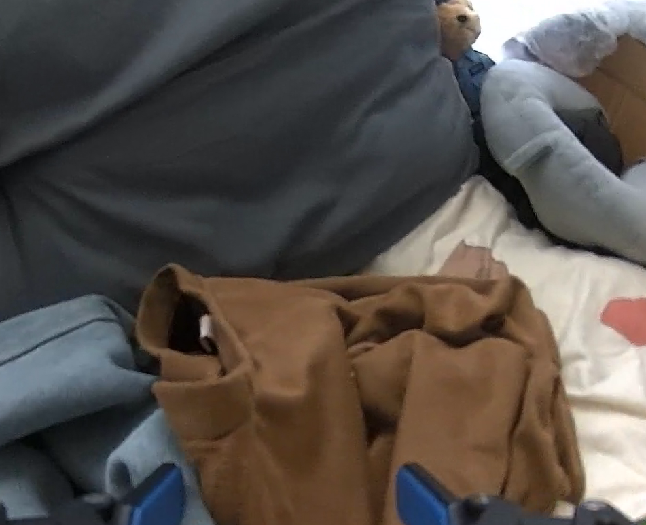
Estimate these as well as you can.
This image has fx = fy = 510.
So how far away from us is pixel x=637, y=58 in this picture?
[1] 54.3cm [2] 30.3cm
1
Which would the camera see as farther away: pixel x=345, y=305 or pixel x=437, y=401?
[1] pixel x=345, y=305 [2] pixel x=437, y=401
1
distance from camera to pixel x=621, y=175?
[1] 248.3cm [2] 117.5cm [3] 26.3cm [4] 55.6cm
4
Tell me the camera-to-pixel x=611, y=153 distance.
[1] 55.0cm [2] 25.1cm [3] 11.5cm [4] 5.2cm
1
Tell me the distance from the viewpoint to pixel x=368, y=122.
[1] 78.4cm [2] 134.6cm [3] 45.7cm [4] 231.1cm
3
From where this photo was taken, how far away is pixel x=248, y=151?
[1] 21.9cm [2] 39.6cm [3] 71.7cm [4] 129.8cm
2
